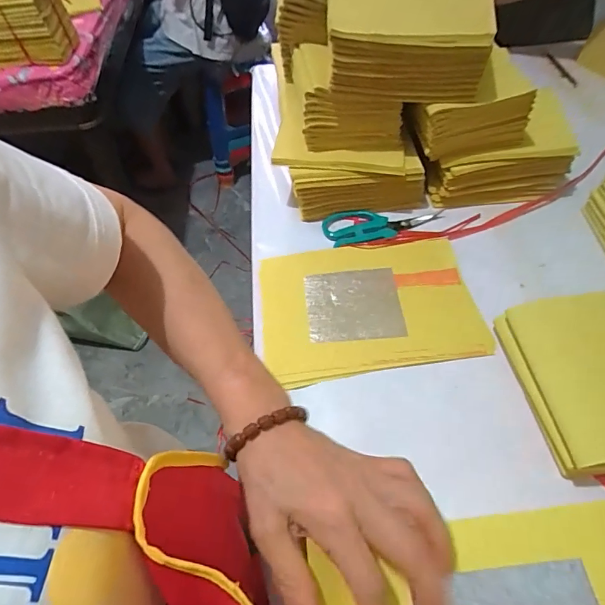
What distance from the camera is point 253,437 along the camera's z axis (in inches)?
10.14

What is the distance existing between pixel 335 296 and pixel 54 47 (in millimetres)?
968

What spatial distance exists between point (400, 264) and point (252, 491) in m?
0.340

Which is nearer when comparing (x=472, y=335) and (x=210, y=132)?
(x=472, y=335)

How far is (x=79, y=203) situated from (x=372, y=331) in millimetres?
311

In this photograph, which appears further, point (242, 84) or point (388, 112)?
point (242, 84)

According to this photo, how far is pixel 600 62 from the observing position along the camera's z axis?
752 millimetres

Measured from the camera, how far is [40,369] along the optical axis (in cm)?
16.2

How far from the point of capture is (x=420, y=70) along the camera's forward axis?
45.1 centimetres

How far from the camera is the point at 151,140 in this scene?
1.850 m

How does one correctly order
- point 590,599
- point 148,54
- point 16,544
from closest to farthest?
point 16,544, point 590,599, point 148,54

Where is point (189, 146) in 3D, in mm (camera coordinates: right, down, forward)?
(-513, -709, 1984)

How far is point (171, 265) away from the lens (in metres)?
0.319

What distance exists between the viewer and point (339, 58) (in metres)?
0.444

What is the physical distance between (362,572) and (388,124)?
0.460 m

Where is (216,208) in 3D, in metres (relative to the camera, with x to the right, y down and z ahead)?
(-0.407, -0.445, 2.055)

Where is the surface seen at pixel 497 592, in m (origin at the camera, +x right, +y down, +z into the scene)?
(0.115, 0.171, 0.257)

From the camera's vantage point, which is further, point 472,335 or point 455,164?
point 455,164

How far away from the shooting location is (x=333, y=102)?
49.1 centimetres

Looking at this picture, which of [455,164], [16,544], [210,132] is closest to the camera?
[16,544]

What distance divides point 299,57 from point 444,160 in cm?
23.6

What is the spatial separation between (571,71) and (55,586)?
957mm

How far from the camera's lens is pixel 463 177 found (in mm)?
542
